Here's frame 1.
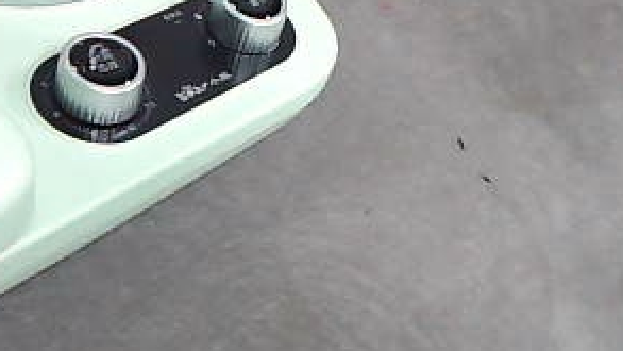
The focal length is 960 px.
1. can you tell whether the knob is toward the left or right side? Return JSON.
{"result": "left"}
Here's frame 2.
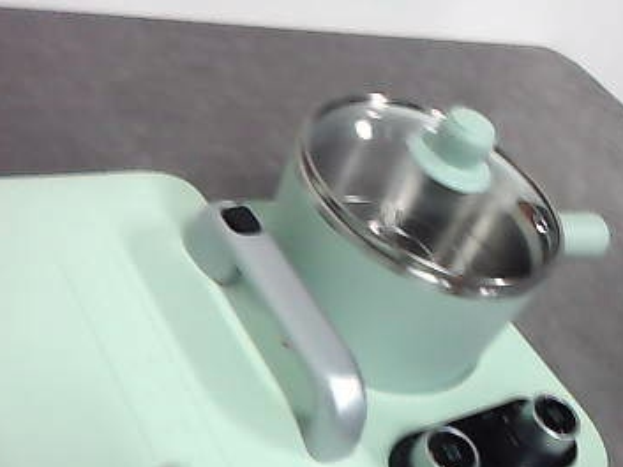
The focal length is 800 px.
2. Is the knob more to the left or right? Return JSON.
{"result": "right"}
